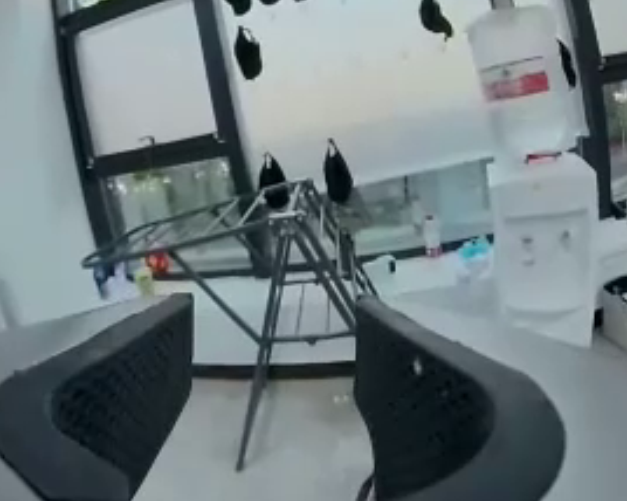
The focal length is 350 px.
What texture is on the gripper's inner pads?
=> A grid of small holes
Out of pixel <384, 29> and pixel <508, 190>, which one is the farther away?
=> Pixel <384, 29> is the farther one.
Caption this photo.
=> A gripper faces a folding metal rack near windows and a water dispenser in a bright white room.
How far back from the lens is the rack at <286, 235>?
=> Depth: 2.9 feet.
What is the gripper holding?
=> Nothing
